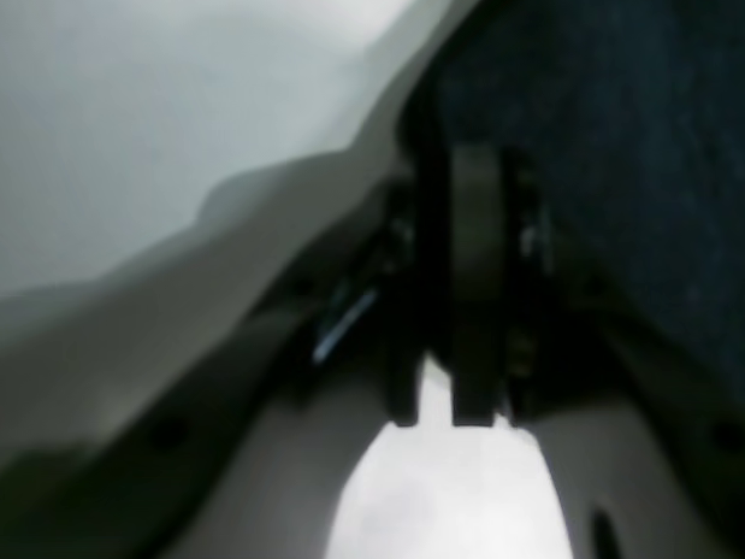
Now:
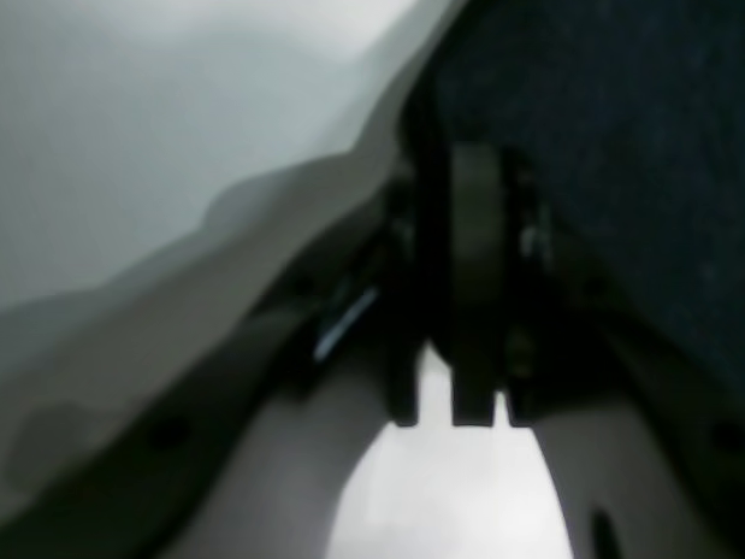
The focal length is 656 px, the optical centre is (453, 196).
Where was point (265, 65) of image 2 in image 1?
[88, 195]
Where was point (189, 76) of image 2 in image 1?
out of view
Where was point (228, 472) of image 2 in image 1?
on the gripper
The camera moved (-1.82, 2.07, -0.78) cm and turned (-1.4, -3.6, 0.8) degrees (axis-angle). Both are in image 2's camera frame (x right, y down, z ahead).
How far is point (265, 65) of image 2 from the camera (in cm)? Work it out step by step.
In image 1: (88, 195)
Lens distortion: small
Without the rotation = (88, 195) rotated by (1.4, 3.6, -0.8) degrees = (140, 184)
Shift in x = 140 - 265 = -125 px
Pixels from centre = 140 - 453 = -313 px
Depth = (focal length * move right - pixels from centre * move ahead) / shift = (656 * (-1.82) - (-313) * (-0.78)) / (-125) = (-1193.92 - 244.14) / (-125) = -1438.06 / (-125) = 11.5 cm
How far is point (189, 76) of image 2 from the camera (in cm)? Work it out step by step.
In image 1: out of view, so can't triangulate
Estimated depth ≈ 10.9 cm
